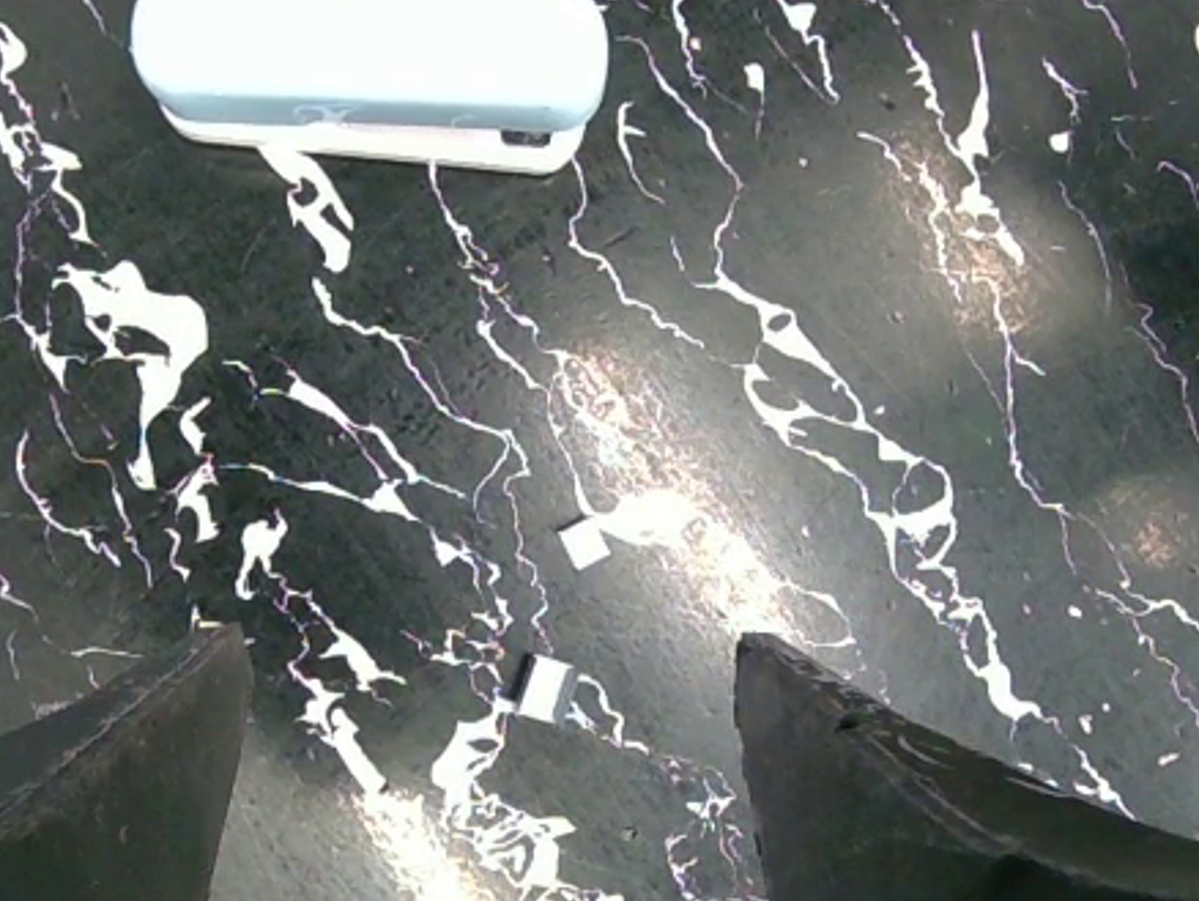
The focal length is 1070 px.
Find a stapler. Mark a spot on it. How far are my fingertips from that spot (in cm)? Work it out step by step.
Where the fingertips would meet: at (485, 661), depth ~ 14.9 cm
Stapler: at (381, 67), depth ~ 22.9 cm
Forward = object depth - fingertip depth = 22.9 - 14.9 = 8.0 cm
Right of the fingertips ~ -2.3 cm
Down from the fingertips ~ -11.7 cm
Straight-line distance = sqrt(forward**2 + right**2 + down**2) = sqrt(8.0**2 + (-2.3)**2 + (-11.7)**2) = 14.4 cm
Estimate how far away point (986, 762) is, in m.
0.10
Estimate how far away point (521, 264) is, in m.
0.28
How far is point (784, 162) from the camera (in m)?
0.29
